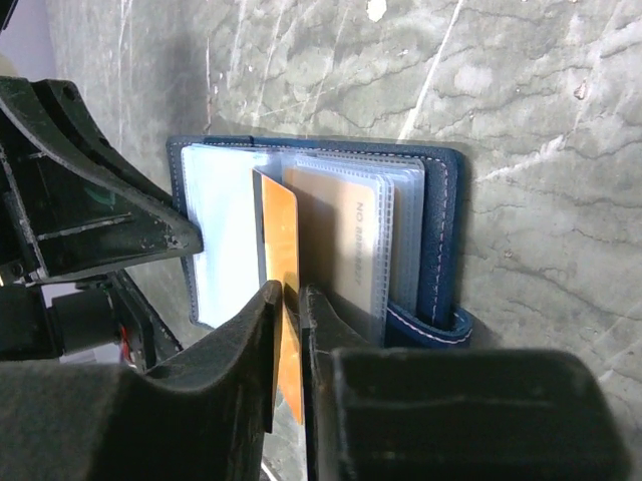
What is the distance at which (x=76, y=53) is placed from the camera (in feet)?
1.520

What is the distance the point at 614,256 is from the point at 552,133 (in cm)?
2.8

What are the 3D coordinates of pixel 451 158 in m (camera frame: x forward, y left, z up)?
(0.111, -0.033, 0.021)

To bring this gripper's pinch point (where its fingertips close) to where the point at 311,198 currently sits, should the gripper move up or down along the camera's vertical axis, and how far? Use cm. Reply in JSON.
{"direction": "up", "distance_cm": 3.2}

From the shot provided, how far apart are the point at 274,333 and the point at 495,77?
90 millimetres

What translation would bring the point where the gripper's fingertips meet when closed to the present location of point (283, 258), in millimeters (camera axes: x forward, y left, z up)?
(6, 4, 12)

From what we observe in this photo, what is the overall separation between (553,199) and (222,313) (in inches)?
6.45

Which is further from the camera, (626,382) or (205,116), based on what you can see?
(205,116)

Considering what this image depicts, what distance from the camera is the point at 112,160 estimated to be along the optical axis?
0.226 meters

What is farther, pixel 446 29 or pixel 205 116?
pixel 205 116

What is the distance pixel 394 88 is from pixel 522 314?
0.230 feet

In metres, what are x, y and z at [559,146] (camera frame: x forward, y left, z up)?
(0.093, -0.051, 0.020)

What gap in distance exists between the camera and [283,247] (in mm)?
154

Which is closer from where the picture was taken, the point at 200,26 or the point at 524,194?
the point at 524,194

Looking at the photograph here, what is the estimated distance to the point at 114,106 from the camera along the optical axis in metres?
0.370

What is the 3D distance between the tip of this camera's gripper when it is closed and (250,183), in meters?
0.050

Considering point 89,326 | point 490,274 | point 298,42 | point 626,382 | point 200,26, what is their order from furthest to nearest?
point 89,326
point 200,26
point 298,42
point 490,274
point 626,382

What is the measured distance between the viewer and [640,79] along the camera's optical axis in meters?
0.080

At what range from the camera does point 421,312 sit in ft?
0.409

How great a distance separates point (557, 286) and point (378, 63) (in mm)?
78

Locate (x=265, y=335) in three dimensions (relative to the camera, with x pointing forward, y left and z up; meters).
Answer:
(0.115, 0.015, -0.025)

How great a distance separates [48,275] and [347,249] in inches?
6.58

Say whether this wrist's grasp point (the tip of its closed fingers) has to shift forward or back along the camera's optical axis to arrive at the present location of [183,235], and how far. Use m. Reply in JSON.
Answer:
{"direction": "forward", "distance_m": 0.065}

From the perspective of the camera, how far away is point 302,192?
148 millimetres

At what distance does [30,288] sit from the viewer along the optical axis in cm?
41.5

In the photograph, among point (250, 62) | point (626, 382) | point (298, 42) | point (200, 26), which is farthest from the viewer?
point (200, 26)

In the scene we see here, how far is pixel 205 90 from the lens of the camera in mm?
224
